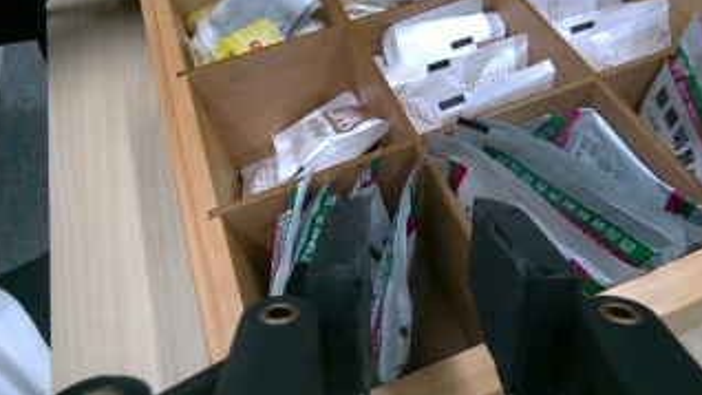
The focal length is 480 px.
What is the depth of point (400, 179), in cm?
16.9
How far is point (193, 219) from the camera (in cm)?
15.0
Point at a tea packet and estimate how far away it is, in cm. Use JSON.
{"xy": [338, 131], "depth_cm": 18.5}
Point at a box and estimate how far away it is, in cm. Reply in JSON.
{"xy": [235, 100], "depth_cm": 20.4}
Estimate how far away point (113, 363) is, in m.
0.203
